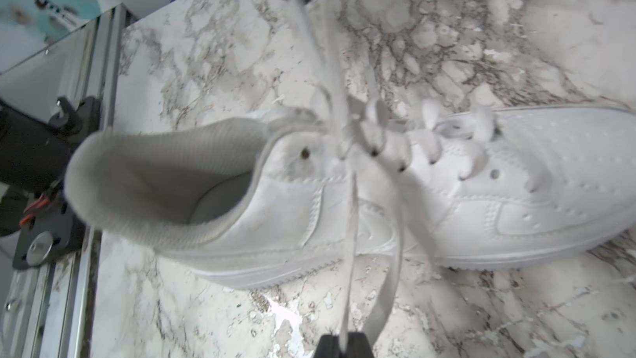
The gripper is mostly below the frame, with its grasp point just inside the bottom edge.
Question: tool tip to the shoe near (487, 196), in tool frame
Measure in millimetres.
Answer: right 64 mm, up 39 mm, forward 40 mm

